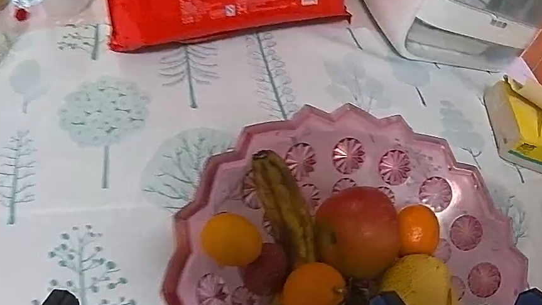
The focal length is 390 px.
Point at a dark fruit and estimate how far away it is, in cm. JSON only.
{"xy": [265, 276], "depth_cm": 23.8}
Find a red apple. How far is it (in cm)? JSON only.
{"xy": [355, 222], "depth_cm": 24.8}
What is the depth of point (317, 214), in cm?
27.0
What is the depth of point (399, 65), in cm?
43.0
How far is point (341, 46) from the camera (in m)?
0.430
